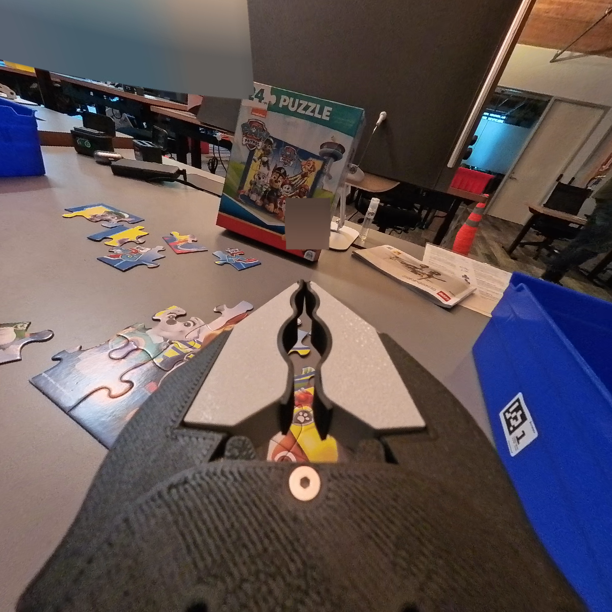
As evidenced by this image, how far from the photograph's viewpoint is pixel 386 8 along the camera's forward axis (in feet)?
1.223

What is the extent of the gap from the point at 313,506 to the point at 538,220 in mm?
4958

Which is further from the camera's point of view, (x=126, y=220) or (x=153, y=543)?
(x=126, y=220)

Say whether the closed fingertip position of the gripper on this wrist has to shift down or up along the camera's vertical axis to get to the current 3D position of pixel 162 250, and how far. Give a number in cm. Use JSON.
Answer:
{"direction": "up", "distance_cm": 6.2}

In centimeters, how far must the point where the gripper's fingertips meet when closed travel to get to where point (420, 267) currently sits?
40.9

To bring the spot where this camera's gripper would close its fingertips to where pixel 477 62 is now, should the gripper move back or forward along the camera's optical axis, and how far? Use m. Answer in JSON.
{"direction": "forward", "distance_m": 0.194}

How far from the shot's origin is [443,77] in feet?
1.181

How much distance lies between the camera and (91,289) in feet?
0.858

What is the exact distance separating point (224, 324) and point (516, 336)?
273 mm

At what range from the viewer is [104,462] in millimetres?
57

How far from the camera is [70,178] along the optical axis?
0.495 metres

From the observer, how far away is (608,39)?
13.111 ft

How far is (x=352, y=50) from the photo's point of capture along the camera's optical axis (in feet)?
1.286

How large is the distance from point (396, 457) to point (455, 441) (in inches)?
0.60

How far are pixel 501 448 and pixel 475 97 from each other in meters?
0.433

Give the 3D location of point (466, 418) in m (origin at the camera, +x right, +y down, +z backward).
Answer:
(0.041, 0.029, -0.066)

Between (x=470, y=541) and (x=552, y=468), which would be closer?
(x=470, y=541)

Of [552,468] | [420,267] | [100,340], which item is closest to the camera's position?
[552,468]

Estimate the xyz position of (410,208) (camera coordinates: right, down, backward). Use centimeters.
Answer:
(87.3, -81.7, -214.7)

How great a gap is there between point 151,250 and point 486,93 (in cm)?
50.0

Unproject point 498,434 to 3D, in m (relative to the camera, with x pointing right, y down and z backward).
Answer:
(0.159, 0.106, -0.212)

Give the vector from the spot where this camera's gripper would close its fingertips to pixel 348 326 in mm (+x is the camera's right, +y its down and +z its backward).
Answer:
(16, 22, 55)

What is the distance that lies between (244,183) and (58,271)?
0.264m

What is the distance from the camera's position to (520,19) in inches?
13.03

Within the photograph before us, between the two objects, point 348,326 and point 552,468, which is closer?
point 348,326

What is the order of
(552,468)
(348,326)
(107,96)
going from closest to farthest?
(348,326), (552,468), (107,96)

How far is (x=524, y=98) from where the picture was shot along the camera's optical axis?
4968 mm
